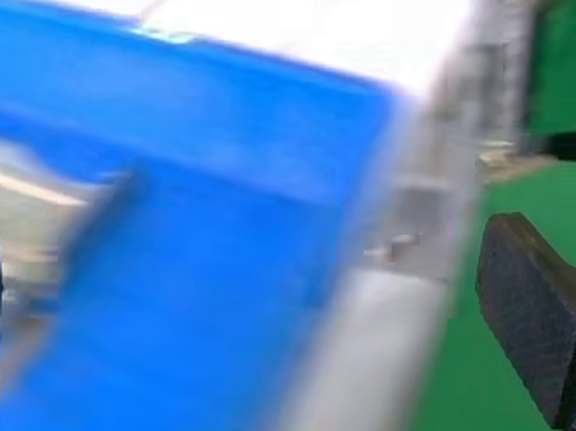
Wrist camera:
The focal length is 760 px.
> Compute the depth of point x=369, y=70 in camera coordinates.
Maybe 465 mm.
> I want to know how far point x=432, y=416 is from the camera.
The camera is 601 mm from point x=432, y=416.
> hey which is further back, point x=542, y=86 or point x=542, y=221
Farther: point x=542, y=86
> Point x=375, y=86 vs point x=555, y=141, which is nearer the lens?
Point x=375, y=86, it seems.
